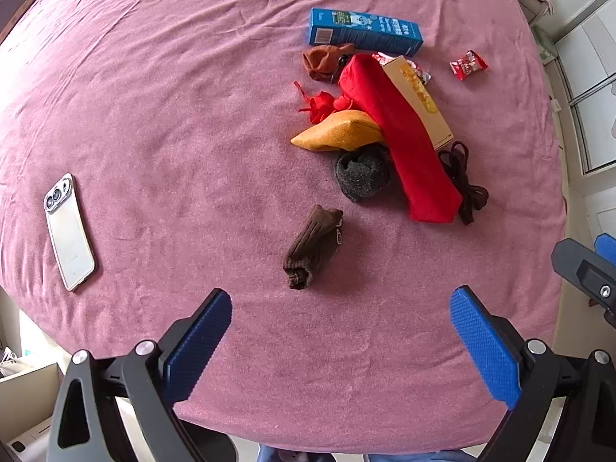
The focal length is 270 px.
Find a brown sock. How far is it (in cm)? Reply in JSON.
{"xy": [318, 239], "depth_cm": 27.3}
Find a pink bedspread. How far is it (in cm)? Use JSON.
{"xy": [149, 75], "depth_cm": 29.0}
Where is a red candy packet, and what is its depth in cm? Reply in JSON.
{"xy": [471, 63], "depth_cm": 39.8}
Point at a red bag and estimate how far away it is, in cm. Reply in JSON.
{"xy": [434, 199], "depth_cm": 26.9}
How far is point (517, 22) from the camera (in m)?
0.545
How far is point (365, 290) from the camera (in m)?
0.298
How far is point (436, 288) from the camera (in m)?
0.314
